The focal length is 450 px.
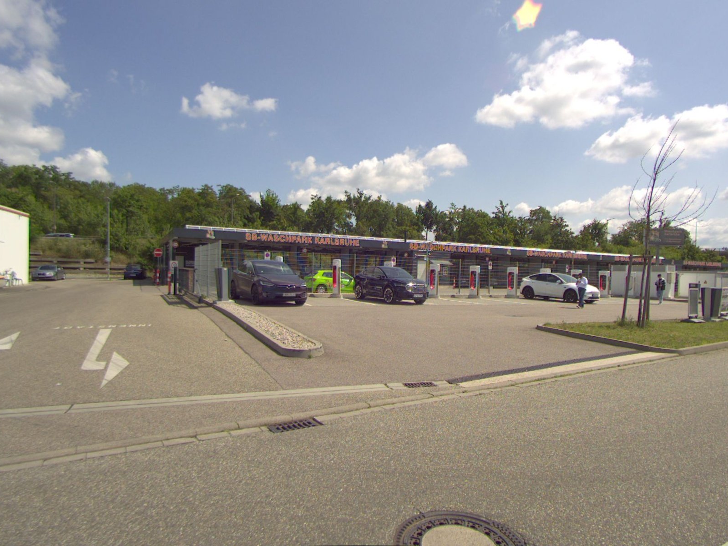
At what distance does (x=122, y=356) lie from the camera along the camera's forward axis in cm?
742

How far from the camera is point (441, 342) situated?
9.63m

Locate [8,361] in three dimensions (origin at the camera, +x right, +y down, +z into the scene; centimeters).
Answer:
(-543, 130, 683)

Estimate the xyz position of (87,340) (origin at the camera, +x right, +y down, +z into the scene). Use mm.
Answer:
(-5231, 1230, 8456)

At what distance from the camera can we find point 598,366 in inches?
306

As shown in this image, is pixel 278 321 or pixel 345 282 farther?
pixel 345 282

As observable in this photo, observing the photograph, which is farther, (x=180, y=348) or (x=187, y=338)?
(x=187, y=338)

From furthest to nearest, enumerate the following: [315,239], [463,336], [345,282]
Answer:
[315,239] > [345,282] > [463,336]

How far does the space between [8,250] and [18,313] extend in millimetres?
19251

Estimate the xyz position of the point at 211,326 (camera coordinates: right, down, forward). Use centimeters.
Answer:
(-356, 119, 1046)

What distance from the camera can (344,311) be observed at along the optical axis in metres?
14.3

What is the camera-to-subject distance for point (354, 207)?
250 ft

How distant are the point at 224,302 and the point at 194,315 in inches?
97.1

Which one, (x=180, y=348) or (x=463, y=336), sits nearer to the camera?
(x=180, y=348)

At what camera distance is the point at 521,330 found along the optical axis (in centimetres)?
1183

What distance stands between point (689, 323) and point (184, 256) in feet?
133

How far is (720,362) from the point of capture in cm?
823

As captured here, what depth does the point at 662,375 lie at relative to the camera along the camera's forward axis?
7233mm

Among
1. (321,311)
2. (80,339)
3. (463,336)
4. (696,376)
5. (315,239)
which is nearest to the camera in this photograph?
(696,376)

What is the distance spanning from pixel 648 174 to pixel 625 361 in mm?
6815

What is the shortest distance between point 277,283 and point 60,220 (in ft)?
223

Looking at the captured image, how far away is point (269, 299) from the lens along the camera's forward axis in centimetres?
1784

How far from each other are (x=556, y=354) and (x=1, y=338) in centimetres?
1074
